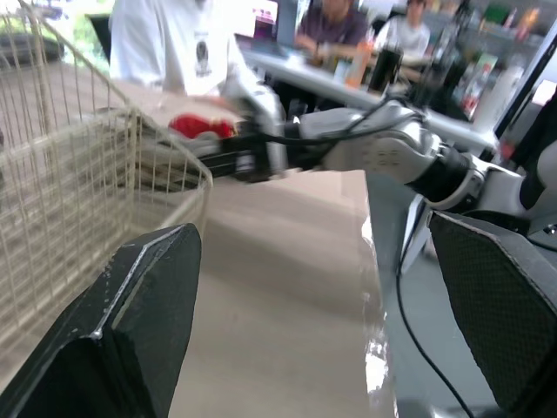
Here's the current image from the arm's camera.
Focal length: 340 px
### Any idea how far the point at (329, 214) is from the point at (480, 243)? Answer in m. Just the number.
0.38

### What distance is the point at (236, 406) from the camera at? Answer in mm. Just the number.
220

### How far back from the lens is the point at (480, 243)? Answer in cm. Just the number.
8

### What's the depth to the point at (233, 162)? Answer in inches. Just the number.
14

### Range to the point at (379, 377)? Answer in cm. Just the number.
27

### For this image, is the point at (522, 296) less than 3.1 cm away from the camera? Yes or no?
no

